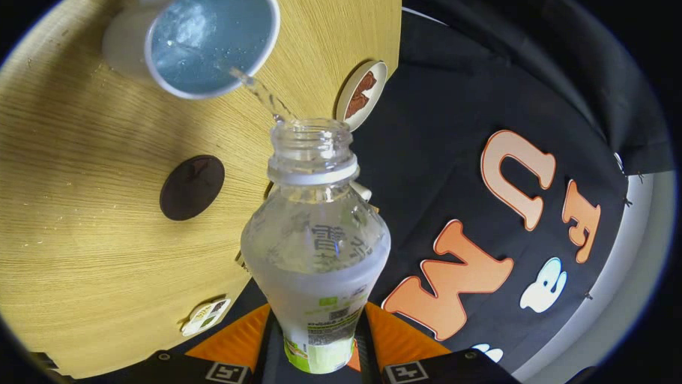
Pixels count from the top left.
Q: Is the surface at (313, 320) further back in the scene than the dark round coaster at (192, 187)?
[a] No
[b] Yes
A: [a] No
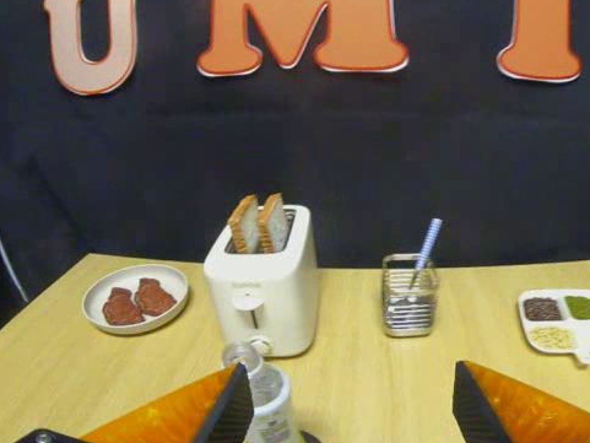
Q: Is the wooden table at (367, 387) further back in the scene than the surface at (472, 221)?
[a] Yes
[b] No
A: [b] No
